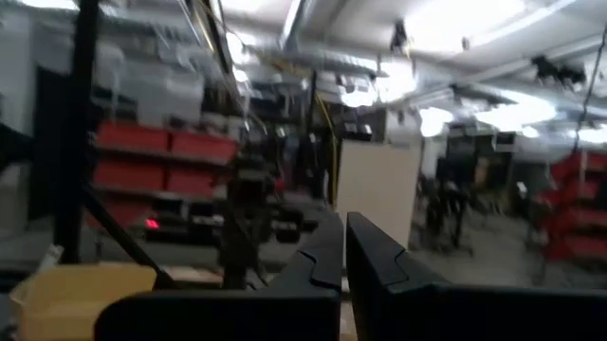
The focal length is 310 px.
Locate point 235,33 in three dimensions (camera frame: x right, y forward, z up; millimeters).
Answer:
(-871, 3856, 1732)

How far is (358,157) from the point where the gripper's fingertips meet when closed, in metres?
0.511

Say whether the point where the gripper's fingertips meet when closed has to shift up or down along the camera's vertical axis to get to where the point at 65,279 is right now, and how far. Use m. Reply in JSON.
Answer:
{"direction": "down", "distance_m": 0.196}

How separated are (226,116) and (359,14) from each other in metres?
2.099

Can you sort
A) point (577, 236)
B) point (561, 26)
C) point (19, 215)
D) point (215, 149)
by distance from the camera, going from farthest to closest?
1. point (577, 236)
2. point (561, 26)
3. point (19, 215)
4. point (215, 149)

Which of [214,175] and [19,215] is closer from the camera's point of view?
[214,175]

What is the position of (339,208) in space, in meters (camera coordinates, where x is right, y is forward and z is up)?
(0.068, 0.624, -0.075)

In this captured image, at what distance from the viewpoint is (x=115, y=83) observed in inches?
155.52

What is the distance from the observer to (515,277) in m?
3.672

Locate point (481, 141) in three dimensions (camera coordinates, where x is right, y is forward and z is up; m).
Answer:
(2.550, 4.442, 0.434)

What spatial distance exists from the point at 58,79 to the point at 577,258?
232.40 inches

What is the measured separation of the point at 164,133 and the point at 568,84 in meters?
4.700

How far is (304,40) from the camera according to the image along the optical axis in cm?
410.8

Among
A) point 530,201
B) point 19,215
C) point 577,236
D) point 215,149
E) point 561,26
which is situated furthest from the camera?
point 530,201

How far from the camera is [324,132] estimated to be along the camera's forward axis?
1434mm

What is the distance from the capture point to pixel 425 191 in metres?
4.644

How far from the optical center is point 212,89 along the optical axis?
415.2cm

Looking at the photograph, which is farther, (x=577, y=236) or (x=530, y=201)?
(x=530, y=201)

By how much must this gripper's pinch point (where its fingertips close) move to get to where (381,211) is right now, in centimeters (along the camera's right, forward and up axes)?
(13.8, 49.2, -6.0)

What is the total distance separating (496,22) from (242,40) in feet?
9.618

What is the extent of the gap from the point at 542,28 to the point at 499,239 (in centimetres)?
272.3

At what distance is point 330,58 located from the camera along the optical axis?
4177 mm

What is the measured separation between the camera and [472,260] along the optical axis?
13.426 ft

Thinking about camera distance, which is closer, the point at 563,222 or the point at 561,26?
the point at 561,26

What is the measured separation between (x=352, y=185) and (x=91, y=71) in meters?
0.591

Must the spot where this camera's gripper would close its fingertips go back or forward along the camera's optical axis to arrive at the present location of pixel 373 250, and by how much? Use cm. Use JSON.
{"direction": "back", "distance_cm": 3.5}

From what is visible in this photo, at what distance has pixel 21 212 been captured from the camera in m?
2.938
